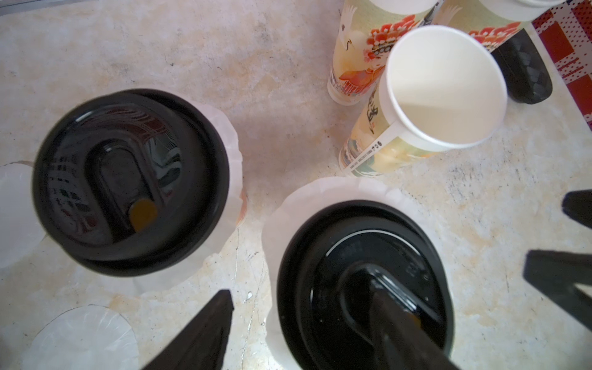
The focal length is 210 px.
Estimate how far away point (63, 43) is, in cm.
30.0
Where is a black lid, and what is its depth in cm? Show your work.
Pixel: (132, 175)
Endpoints: (108, 95), (154, 270)
Apparent span = √((154 − 108)² + (270 − 95)²) = 181 px
Real span ≈ 8.1 cm
Distance = focal length × real span / apparent span = 210 × 8.1 / 181 = 9.4 cm
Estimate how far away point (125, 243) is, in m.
0.084
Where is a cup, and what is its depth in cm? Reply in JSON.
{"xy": [447, 84], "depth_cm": 17.9}
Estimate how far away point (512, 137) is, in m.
0.342
